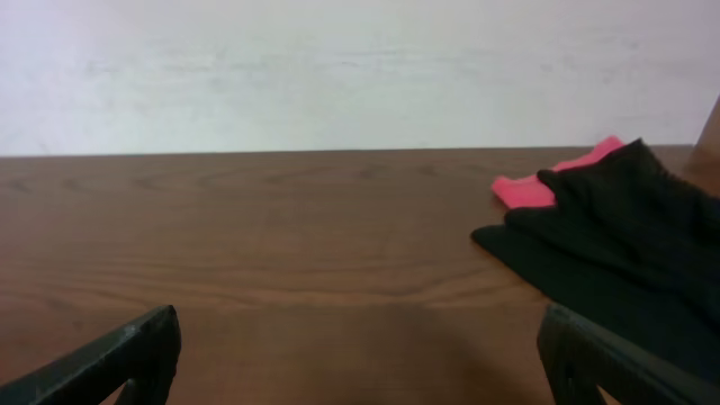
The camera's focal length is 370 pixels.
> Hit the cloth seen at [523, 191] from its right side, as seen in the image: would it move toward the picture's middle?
yes
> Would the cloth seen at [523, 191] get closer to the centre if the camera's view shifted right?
yes
